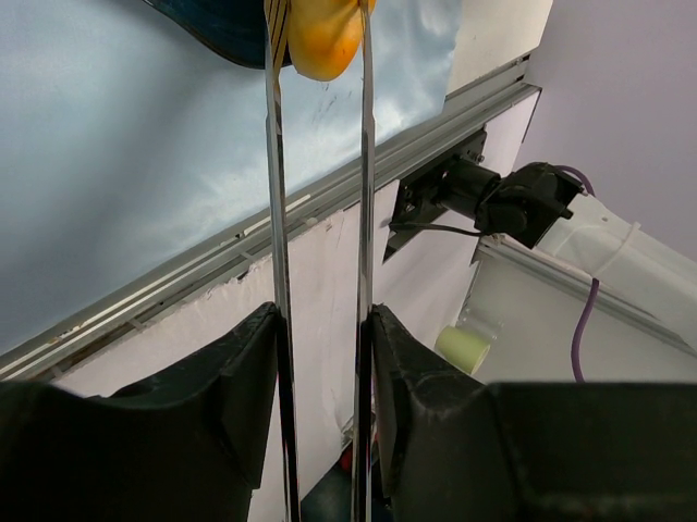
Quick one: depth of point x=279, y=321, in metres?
Approximately 0.140 metres.

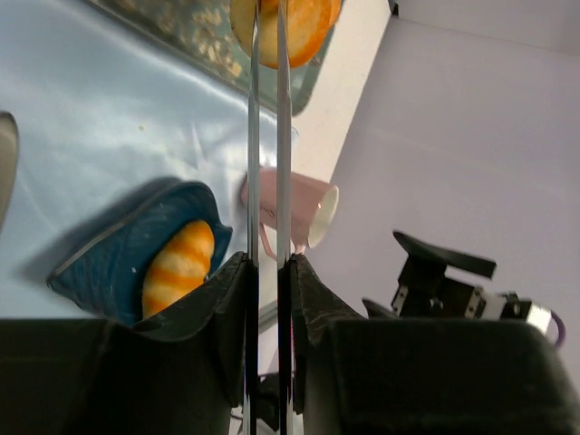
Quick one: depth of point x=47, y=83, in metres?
Approximately 0.210 metres.

